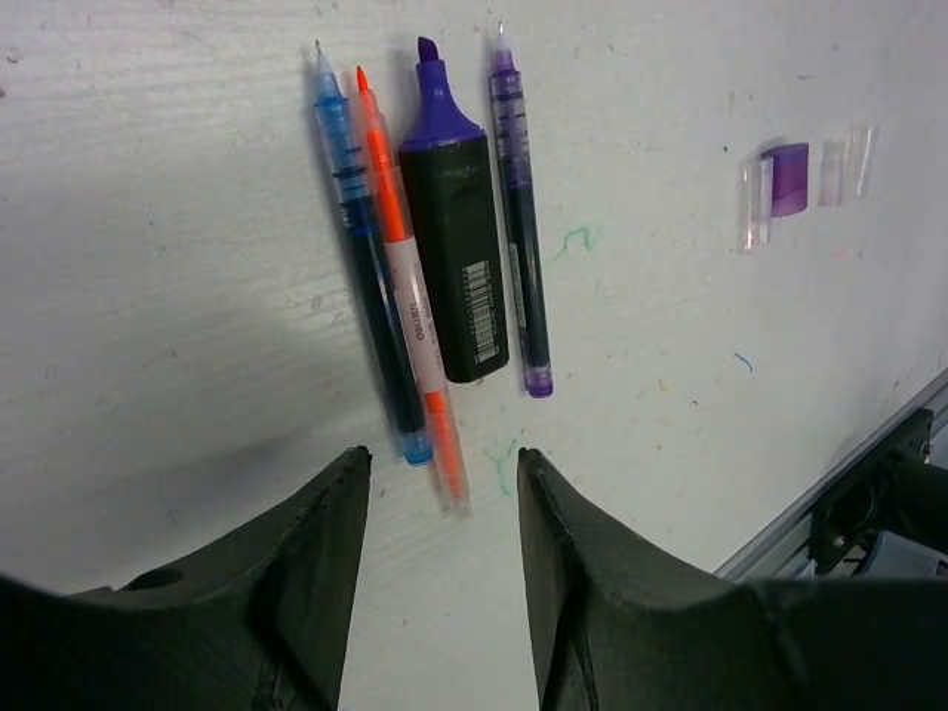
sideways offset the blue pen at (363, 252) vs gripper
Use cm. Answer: Roughly 2.5 cm left for the blue pen at (363, 252).
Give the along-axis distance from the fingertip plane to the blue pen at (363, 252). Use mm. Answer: Around 48 mm to go.
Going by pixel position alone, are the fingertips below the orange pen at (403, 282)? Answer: Yes.
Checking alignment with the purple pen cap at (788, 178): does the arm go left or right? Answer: Going by the photo, right.
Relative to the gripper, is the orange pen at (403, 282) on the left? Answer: Yes.
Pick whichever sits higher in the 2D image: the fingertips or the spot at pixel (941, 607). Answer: The fingertips are higher in the 2D image.
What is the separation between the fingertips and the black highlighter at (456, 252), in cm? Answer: Distance is 6.0 cm.
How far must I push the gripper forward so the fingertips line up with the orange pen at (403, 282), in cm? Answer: 4.8 cm more.
